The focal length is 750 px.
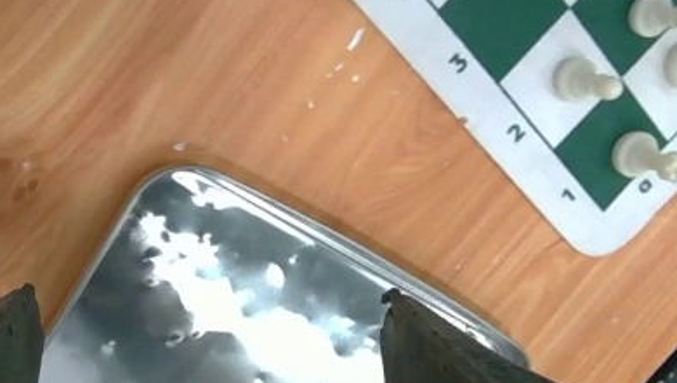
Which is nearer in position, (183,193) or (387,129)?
(183,193)

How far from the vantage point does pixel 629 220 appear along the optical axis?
1.066ft

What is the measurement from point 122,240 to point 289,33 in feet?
0.293

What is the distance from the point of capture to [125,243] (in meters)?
0.249

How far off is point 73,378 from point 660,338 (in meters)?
0.253

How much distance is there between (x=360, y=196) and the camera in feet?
0.919

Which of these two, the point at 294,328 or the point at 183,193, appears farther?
the point at 294,328

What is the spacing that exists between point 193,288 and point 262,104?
0.069 meters

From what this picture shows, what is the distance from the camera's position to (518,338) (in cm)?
32.5

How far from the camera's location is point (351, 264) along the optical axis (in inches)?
11.19

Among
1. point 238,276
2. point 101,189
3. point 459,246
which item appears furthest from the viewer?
point 459,246

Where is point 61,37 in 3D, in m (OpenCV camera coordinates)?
(-0.087, -0.049, 0.227)

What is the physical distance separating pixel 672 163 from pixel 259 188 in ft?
0.485

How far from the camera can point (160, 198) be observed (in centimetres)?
24.9

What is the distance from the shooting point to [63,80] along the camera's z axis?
0.230 meters

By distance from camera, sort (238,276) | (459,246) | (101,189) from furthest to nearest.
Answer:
(459,246) → (238,276) → (101,189)

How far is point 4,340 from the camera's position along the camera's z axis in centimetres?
11.3

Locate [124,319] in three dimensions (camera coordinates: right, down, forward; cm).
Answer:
(-7.6, 4.6, 25.7)

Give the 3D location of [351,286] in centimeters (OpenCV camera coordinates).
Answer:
(0.4, 3.6, 28.7)

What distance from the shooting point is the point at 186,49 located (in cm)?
24.2

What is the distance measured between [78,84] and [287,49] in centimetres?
7.0

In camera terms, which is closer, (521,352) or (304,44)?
(304,44)

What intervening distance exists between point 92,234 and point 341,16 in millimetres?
112
